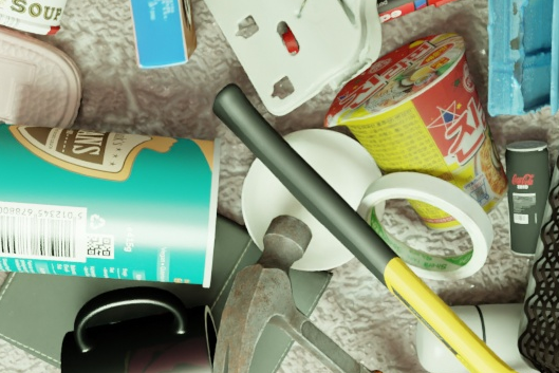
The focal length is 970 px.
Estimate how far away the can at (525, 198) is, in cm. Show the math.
Edges: (525, 140), (532, 256)
Real size: about 8.6 cm
Apparent size = sqrt((532 - 525)^2 + (256 - 140)^2) = 116 px
Depth = focal length * real size / apparent size = 970 * 8.6 / 116 = 71.9 cm
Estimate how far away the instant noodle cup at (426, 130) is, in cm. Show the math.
Edges: (377, 59), (458, 226)
Real size: about 12.9 cm
Apparent size = sqrt((458 - 377)^2 + (226 - 59)^2) = 186 px
Depth = focal length * real size / apparent size = 970 * 12.9 / 186 = 67.3 cm
